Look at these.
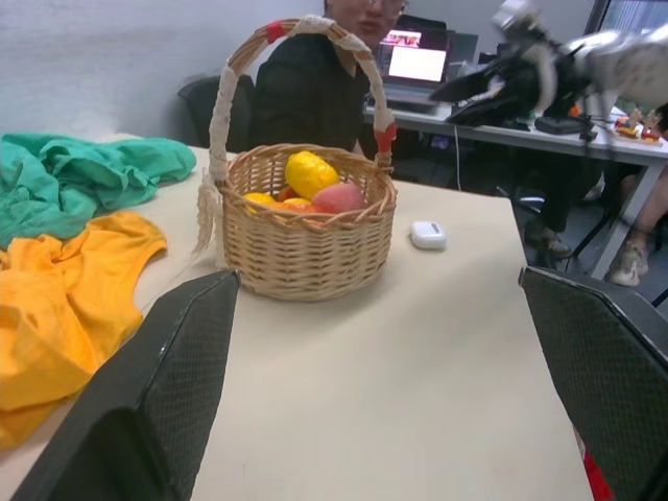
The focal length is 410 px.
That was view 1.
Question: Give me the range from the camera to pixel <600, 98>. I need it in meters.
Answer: 0.416 metres

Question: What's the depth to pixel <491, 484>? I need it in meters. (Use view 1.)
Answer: 0.279 metres

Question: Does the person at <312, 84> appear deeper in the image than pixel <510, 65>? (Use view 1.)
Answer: yes

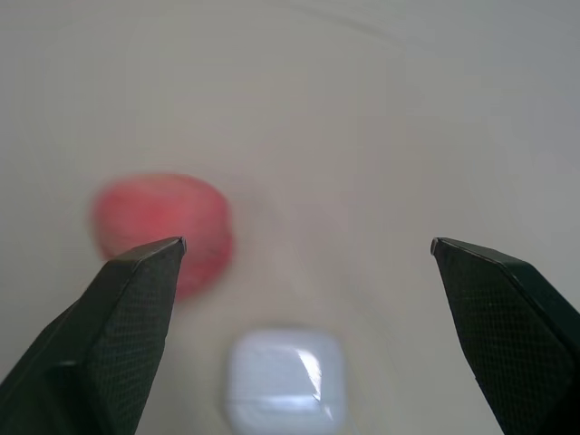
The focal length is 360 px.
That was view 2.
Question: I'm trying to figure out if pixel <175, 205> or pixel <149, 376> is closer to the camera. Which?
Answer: pixel <149, 376>

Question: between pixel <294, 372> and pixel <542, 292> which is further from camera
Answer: pixel <294, 372>

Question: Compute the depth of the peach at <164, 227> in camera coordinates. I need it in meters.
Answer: 0.145 metres

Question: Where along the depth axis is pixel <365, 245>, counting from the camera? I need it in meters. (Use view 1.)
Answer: 0.414 metres

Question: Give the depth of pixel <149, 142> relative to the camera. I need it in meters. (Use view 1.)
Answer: 0.648 metres

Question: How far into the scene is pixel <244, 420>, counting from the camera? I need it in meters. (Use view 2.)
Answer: 0.148 metres

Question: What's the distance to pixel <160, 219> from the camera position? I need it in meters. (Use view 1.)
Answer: 0.563 metres

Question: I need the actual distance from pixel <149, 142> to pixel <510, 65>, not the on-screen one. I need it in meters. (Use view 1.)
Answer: 0.525 metres

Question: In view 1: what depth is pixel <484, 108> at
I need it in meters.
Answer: 0.427 metres

